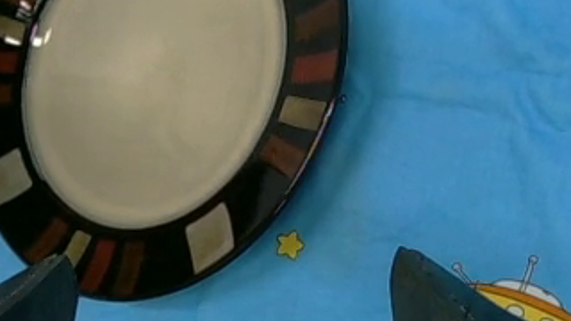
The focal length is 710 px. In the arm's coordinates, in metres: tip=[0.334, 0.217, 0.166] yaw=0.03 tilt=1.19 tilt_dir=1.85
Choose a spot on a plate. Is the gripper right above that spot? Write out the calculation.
Plate: at (165, 40)
Spot straight below the gripper: (438, 302)
Offset right in the picture ≈ -0.119 m
Offset up in the picture ≈ 0.129 m
Picture right, in the arm's axes = (cos(yaw), sin(yaw)) = (cos(0.03), sin(0.03)) = (1.000, 0.030)
Picture up, in the arm's axes = (-sin(yaw), cos(yaw)) = (-0.030, 1.000)
Move = offset right × picture right + offset up × picture up = -0.119 × (1.000, 0.030) + 0.129 × (-0.030, 1.000) = (-0.123, 0.125) m
Goal = tip + move = (0.334, 0.217) + (-0.123, 0.125) = (0.211, 0.342) m
Length of the move = √((-0.123)² + 0.125²) = 0.175 m
Lined up (within 0.02 m)? 0.175 ≥ 0.02, so no
